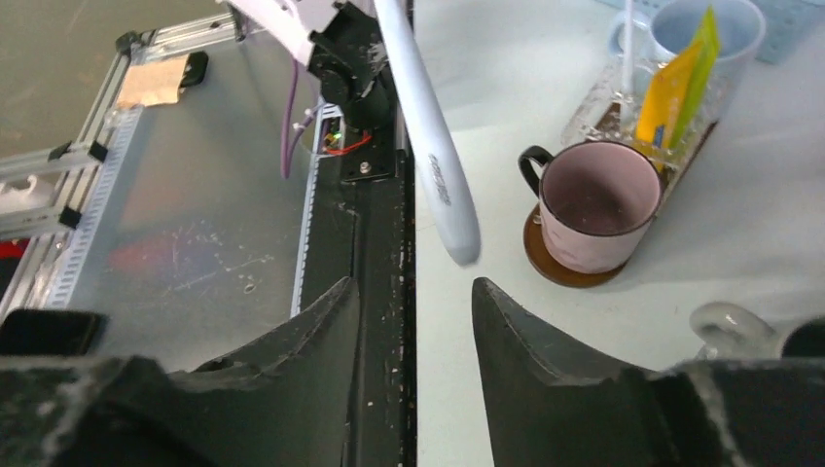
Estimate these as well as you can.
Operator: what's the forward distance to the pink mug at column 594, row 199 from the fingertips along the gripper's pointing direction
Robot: approximately 19 cm
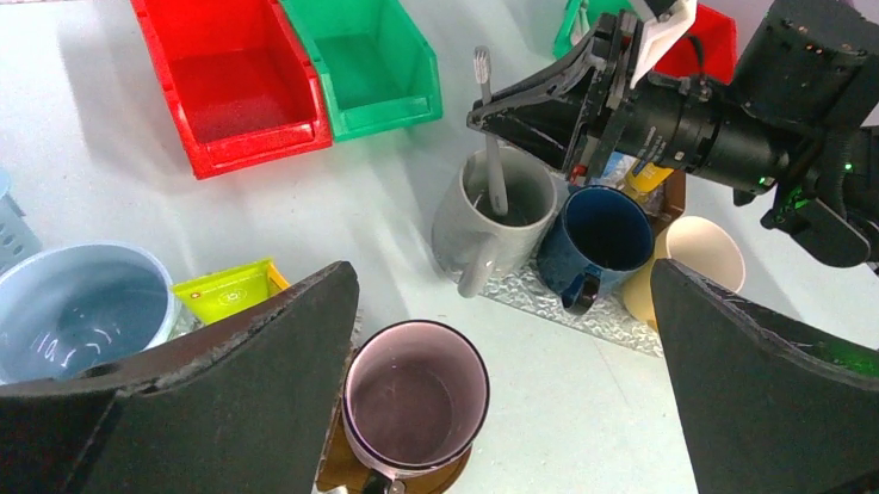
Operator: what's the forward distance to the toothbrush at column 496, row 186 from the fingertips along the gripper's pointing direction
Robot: approximately 23 cm
